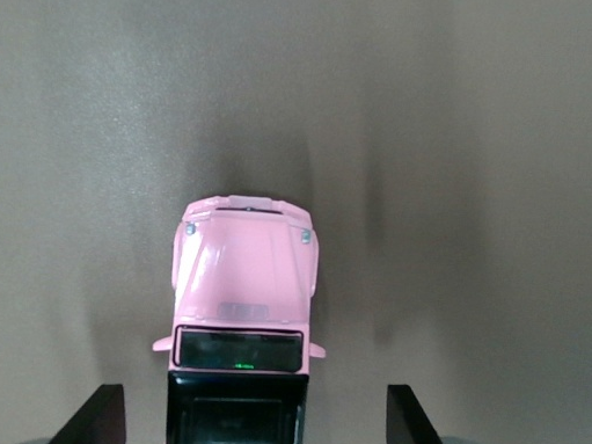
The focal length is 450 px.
Q: Estimate how far from the lens the spot at pixel column 387, row 191 is.
A: 7.1 in
Q: what depth is the spot at pixel column 439, row 45 at
A: 6.9 in
Q: Find the distance between the spot at pixel column 381, row 172 and the camera.
A: 7.0 in
